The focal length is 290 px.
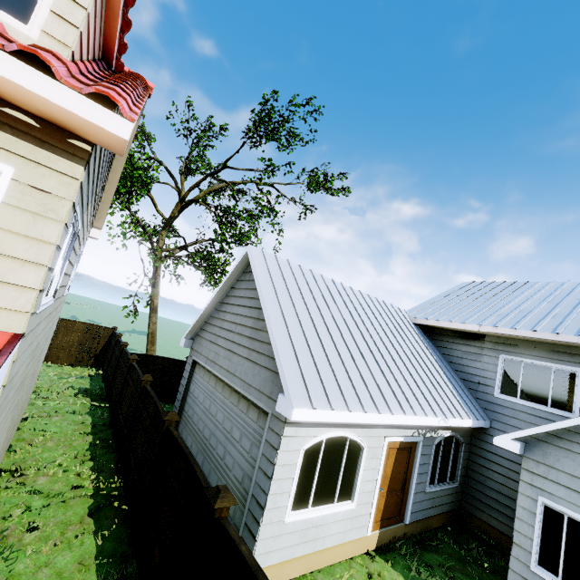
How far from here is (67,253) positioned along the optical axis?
503 cm

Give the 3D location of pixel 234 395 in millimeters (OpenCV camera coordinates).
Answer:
(-1398, 2648, 7273)

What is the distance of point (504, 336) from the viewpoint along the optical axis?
9.76 meters

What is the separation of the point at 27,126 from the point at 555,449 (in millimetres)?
10055

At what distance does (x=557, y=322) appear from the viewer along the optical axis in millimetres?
9047

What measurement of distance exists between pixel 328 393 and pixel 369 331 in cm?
363

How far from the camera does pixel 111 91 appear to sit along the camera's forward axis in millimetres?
3027

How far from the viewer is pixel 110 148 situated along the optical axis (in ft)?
10.7

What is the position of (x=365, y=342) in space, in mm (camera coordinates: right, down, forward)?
(2120, 1460, 8125)

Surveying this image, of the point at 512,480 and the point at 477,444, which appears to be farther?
the point at 477,444

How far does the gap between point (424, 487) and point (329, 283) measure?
6444mm

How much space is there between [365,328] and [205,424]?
537 cm

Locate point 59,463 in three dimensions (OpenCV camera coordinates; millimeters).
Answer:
(-5732, 4313, 7207)

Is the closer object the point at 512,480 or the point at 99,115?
the point at 99,115

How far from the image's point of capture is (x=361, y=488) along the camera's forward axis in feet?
21.6

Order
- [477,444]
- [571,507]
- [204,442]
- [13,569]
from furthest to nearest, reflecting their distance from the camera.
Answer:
[477,444] → [204,442] → [571,507] → [13,569]

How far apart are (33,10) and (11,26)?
0.34 meters

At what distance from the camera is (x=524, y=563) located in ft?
19.4

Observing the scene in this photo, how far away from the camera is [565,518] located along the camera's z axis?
18.6 ft

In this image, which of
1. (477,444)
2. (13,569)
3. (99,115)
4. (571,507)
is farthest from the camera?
(477,444)

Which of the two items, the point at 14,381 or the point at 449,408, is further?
the point at 449,408

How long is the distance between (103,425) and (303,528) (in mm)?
7828

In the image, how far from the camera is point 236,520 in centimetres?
584
